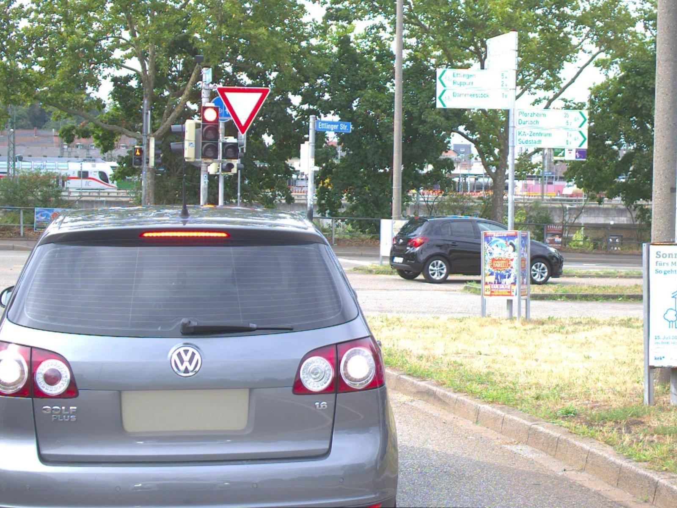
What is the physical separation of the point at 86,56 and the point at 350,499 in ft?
128

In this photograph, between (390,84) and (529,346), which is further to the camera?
(390,84)

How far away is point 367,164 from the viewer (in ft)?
155

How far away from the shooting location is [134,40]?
4554 cm

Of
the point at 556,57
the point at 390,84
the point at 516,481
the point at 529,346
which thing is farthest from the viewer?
the point at 556,57

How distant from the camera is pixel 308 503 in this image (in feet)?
17.7

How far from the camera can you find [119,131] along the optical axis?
158 ft

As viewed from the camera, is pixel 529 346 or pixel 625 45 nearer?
pixel 529 346

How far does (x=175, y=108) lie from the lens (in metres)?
48.2

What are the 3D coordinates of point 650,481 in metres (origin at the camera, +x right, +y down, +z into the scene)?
(1.68, 1.21, 7.77)

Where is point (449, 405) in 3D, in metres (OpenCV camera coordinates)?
(0.87, 1.19, 11.40)

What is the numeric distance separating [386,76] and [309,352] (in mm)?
41112

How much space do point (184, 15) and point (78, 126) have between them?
22.5ft

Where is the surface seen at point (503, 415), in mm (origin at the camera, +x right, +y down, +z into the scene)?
(1175, 1140, 10331)

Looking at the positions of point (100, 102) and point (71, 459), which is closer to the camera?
point (71, 459)

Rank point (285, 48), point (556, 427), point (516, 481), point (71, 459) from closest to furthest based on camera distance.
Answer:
point (71, 459) < point (516, 481) < point (556, 427) < point (285, 48)

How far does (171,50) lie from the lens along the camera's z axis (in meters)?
48.8

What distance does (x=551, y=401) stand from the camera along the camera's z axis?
1065 centimetres

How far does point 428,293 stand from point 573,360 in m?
14.3

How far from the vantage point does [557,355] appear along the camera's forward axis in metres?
14.6

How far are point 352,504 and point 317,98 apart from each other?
41330 mm

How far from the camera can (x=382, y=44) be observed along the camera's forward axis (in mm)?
50494

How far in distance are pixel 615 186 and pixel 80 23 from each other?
1973 centimetres
